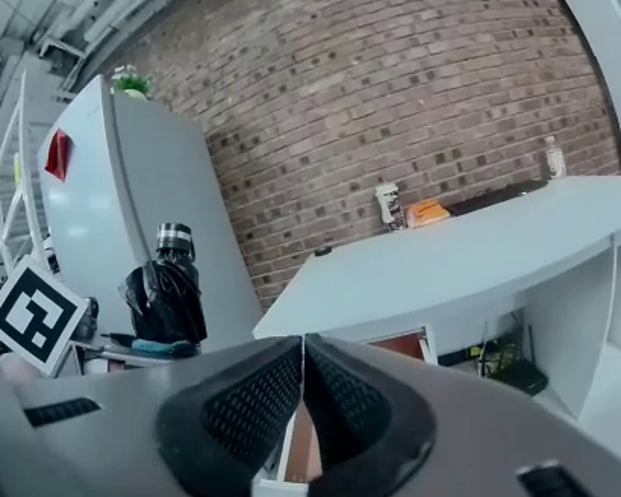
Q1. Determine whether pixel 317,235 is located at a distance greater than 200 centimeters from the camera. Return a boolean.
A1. false

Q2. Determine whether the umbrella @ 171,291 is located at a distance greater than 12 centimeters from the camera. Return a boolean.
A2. true

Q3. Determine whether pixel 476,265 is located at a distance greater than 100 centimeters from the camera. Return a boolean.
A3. false

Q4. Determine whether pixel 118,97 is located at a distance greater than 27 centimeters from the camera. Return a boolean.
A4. true

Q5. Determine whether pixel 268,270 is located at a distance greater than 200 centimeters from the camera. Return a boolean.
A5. false

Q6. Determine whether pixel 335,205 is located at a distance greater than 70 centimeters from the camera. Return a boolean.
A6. true

